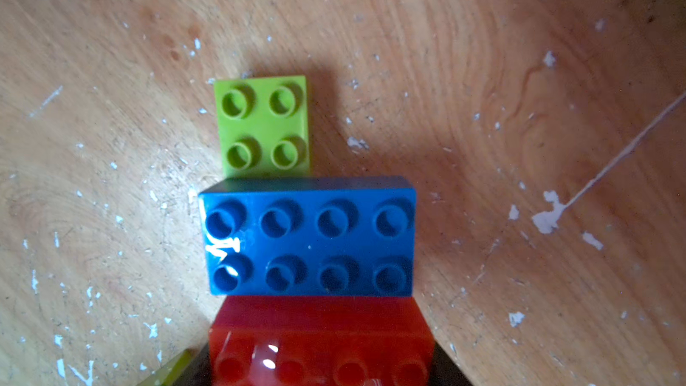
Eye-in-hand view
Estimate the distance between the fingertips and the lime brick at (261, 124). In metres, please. Distance is 0.075 metres.
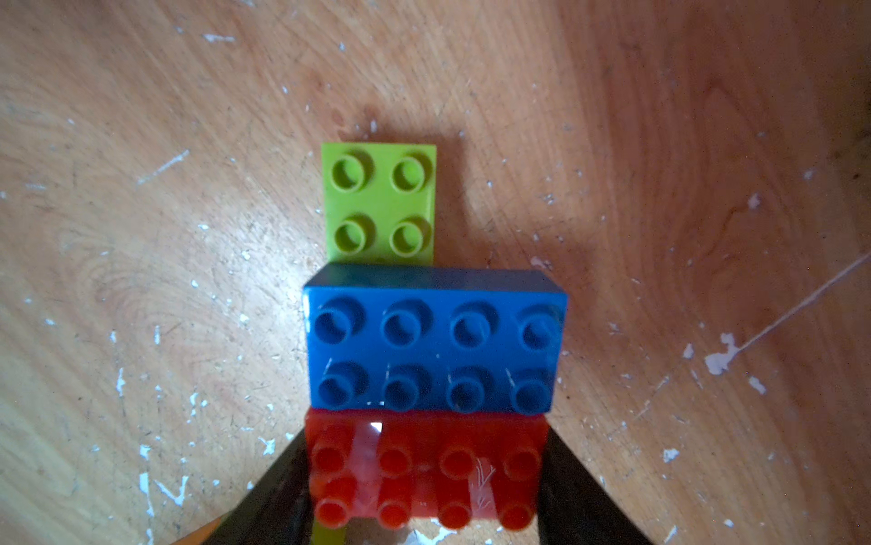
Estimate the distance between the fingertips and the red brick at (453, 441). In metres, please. Distance is 0.025 metres.
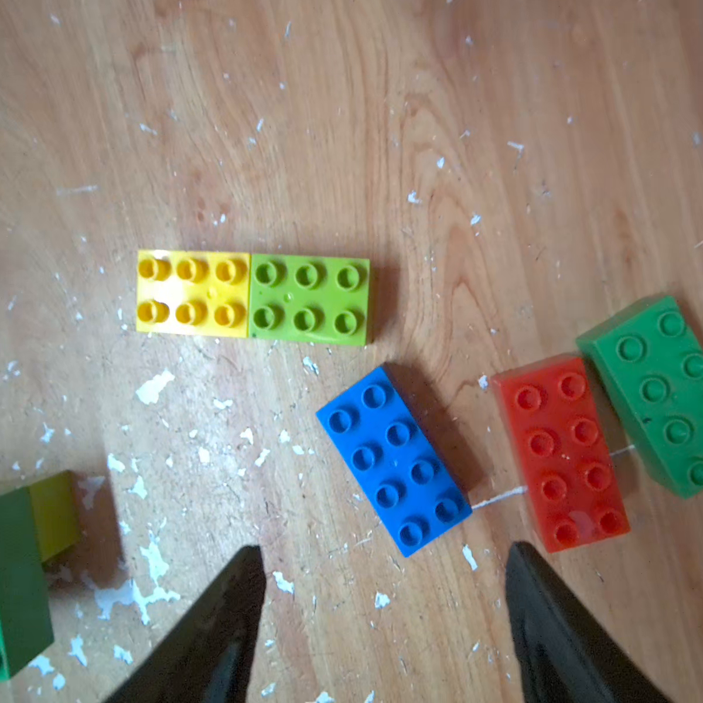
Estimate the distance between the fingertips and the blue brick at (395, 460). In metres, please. Distance is 0.062 metres.
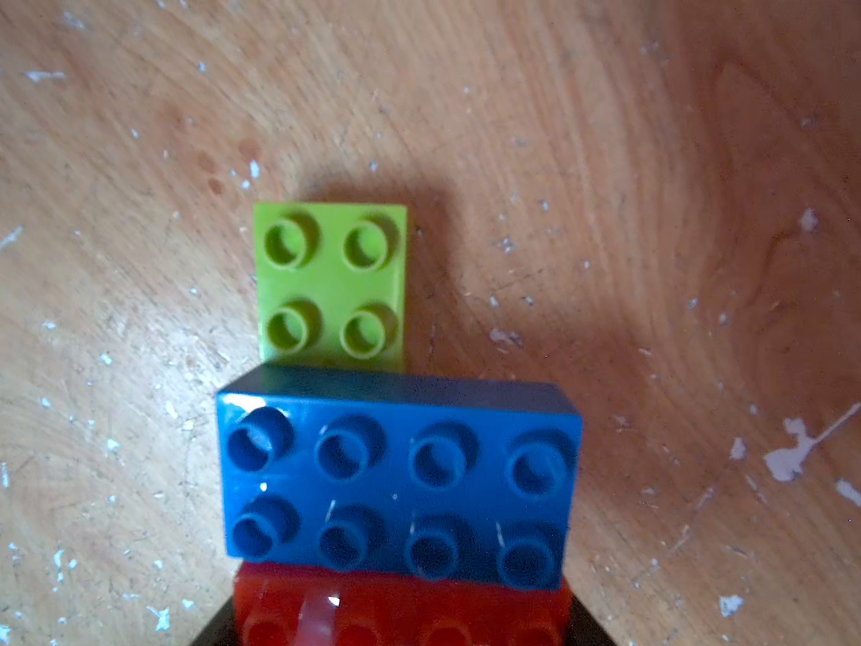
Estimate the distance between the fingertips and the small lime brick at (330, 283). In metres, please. Distance is 0.070 metres.
